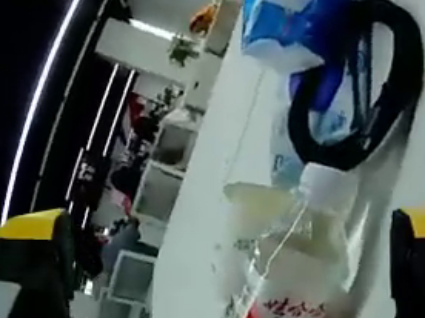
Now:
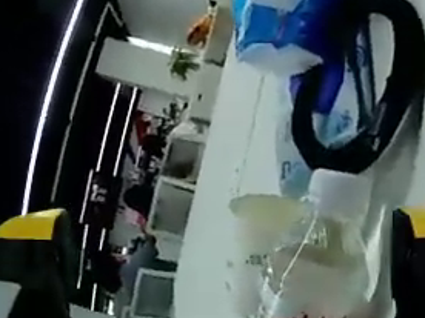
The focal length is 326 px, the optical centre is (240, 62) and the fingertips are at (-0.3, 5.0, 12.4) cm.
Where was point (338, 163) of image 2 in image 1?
[330, 159]
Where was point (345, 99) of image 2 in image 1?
[342, 100]
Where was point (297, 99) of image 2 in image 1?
[296, 96]
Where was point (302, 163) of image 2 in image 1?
[295, 157]
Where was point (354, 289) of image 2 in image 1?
[334, 279]
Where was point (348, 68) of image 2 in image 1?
[348, 71]
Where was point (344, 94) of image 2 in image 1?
[341, 95]
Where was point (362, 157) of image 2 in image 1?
[353, 155]
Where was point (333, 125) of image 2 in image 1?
[328, 123]
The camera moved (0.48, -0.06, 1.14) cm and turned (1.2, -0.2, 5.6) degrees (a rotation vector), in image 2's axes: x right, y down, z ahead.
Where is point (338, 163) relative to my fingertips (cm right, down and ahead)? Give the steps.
Same point in image 1: (330, 159)
Lens distortion: too large to triangulate
Estimated depth ≈ 18.7 cm
Right of the camera ≈ 6.0 cm
Down from the camera ≈ 6.2 cm
Offset = (right, down, depth) - fingertips = (6.0, 6.2, 18.7) - (-0.3, 5.0, 12.4) = (6.3, 1.2, 6.3) cm
Between the fingers? no
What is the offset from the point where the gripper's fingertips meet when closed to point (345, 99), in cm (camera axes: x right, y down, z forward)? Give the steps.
Same point in image 1: (342, 100)
Lens distortion: small
With the camera's turn undone = (342, 100) rotated by (-1.2, 0.2, -5.6) degrees = (347, 97)
Shift in x = 347 - 345 = 2 px, too small to triangulate
Estimated depth ≈ 22.3 cm
Right of the camera ≈ 7.5 cm
Down from the camera ≈ 2.6 cm
Offset = (right, down, depth) - fingertips = (7.5, 2.6, 22.3) - (-0.3, 5.0, 12.4) = (7.8, -2.4, 9.9) cm
Between the fingers? no
